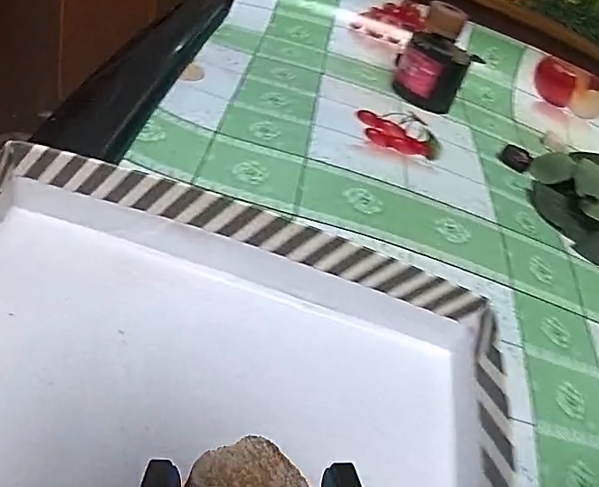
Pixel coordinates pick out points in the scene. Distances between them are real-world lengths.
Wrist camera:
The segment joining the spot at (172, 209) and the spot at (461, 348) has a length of fourteen centimetres.
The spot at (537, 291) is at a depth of thirty-three centimetres.
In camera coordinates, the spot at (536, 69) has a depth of fifty-four centimetres.
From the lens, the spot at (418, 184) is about thirty-seven centimetres away.
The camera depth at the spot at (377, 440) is twenty-one centimetres.
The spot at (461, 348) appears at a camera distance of twenty-five centimetres.
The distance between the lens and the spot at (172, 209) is twenty-three centimetres.
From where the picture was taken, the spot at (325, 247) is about twenty-four centimetres away.
